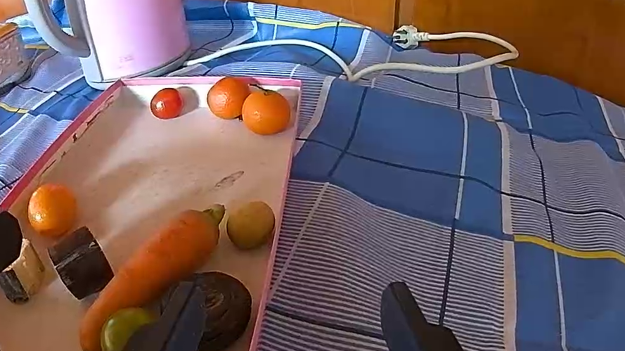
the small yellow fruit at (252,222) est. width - 0.029m
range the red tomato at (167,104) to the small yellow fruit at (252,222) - 0.175m
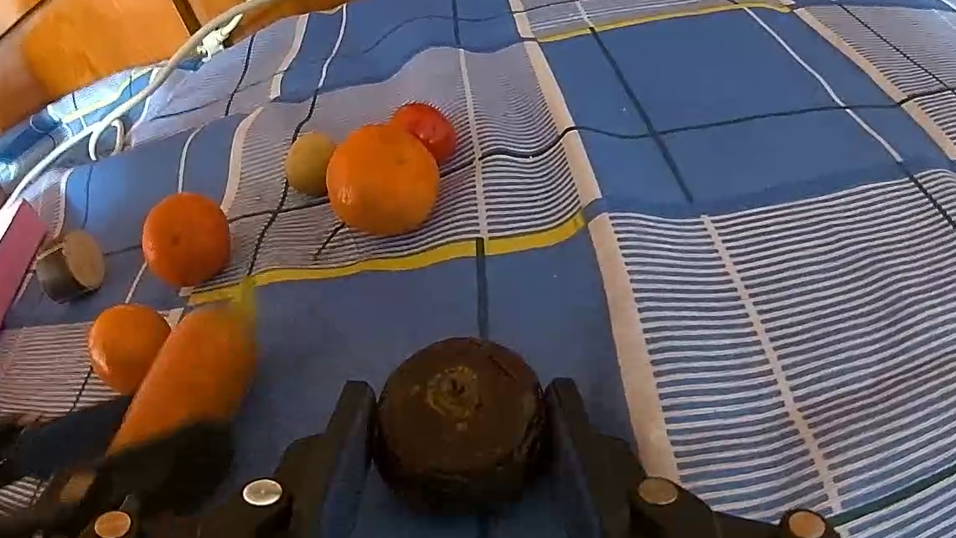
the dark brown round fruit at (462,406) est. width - 0.036m
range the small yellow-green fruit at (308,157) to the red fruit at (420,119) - 0.055m
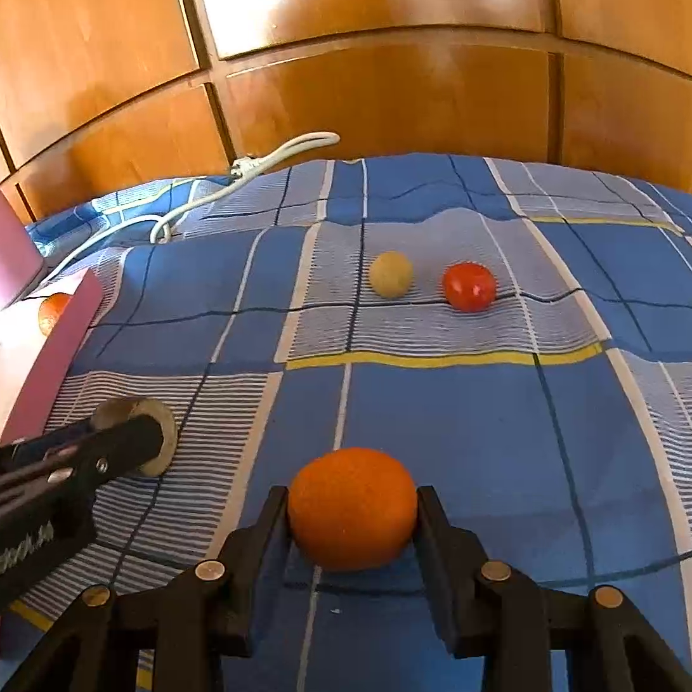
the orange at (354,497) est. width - 0.035m
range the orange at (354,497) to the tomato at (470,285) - 0.140m
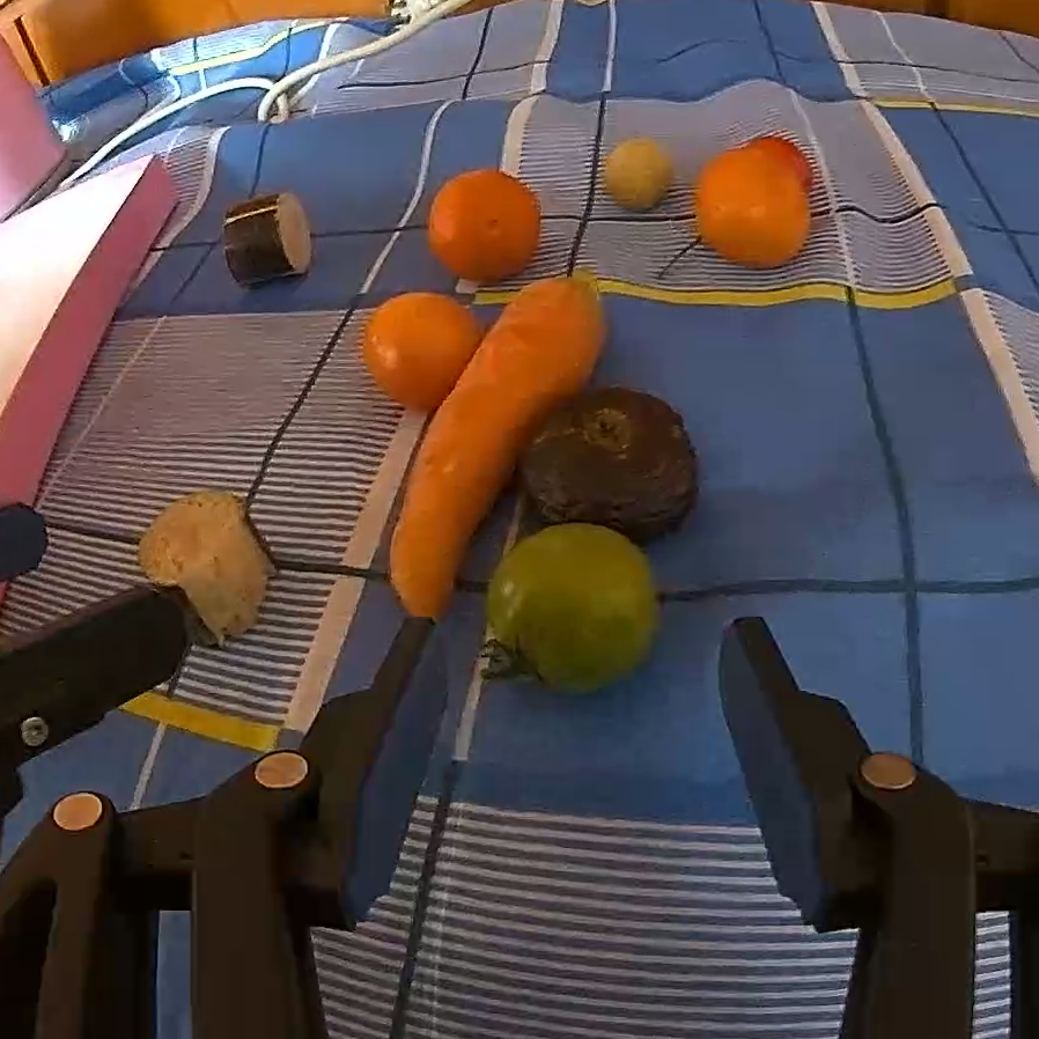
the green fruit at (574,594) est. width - 0.033m
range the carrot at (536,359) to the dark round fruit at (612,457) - 0.036m
